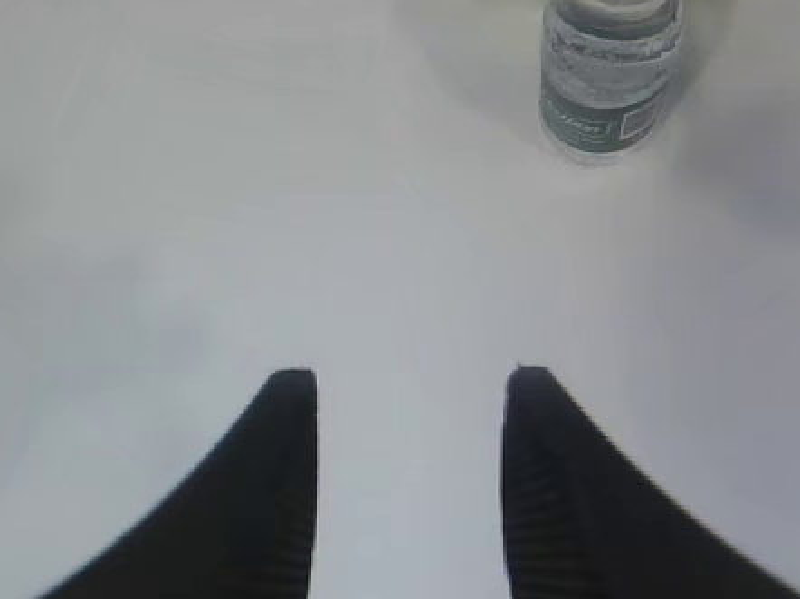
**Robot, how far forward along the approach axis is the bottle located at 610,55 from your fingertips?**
25.8 centimeters.

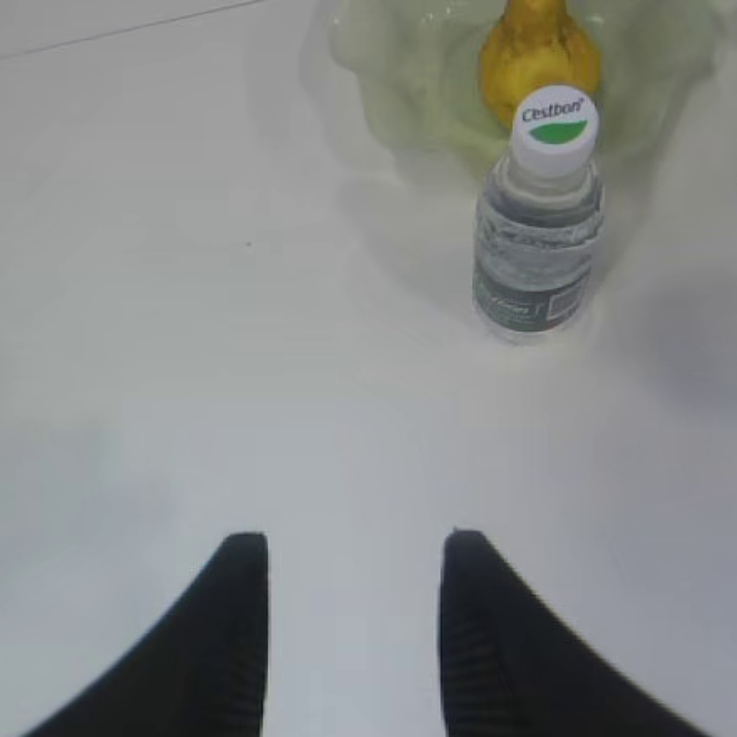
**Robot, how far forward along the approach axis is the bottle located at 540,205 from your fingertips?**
24.5 centimeters.

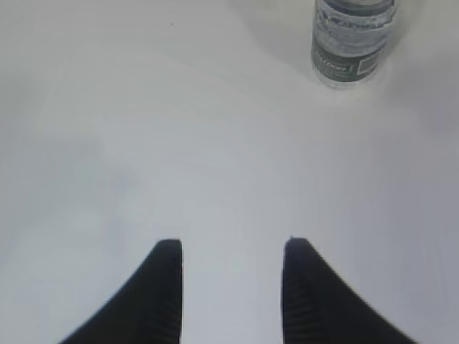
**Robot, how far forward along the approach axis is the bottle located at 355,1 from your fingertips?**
22.5 centimeters.

